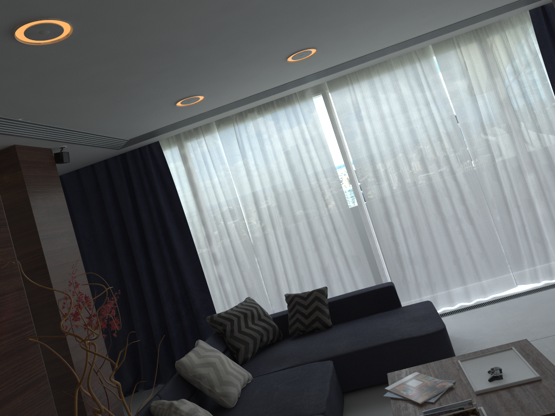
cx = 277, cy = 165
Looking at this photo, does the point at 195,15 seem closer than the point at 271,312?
Yes

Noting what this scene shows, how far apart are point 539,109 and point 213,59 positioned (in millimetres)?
3316

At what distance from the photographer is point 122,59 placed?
2.80m

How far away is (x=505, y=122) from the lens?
15.3 ft

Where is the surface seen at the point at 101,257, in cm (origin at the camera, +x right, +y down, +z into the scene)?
(-198, 103, 539)

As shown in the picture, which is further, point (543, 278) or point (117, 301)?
point (117, 301)

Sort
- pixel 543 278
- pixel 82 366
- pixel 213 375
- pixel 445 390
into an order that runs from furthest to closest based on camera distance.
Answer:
pixel 543 278 > pixel 82 366 > pixel 213 375 > pixel 445 390

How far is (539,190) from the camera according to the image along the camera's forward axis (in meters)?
4.63

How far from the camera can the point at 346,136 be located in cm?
498

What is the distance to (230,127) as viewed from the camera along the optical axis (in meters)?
5.26

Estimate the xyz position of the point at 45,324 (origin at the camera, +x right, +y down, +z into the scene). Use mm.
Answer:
(-1779, 1221, 3676)

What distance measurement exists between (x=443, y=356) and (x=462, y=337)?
0.64m

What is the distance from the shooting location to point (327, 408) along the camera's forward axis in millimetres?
2789

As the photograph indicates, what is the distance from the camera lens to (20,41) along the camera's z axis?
7.30 ft

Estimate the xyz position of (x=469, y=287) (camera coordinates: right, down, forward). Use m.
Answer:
(1.88, 1.20, 4.70)

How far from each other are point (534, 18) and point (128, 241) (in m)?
4.81

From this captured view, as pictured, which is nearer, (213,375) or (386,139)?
(213,375)

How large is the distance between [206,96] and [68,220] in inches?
63.3

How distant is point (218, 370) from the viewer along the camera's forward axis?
3.19 m

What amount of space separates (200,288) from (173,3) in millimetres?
3569

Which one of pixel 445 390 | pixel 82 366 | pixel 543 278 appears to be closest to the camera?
pixel 445 390

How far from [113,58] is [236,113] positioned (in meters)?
2.54

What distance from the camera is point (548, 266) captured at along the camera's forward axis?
15.0 ft
